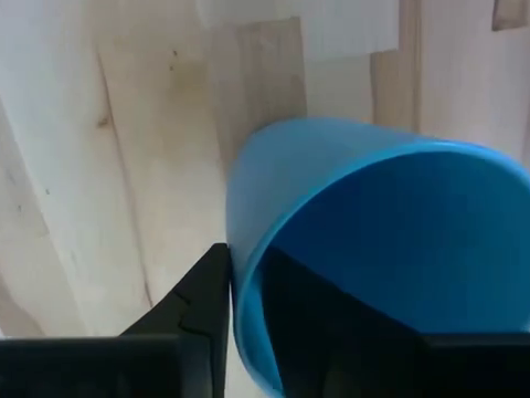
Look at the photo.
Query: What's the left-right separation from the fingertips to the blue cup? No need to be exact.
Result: Roughly 0.06 m to the right for the blue cup.
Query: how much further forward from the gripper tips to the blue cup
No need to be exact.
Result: It's 0.02 m.
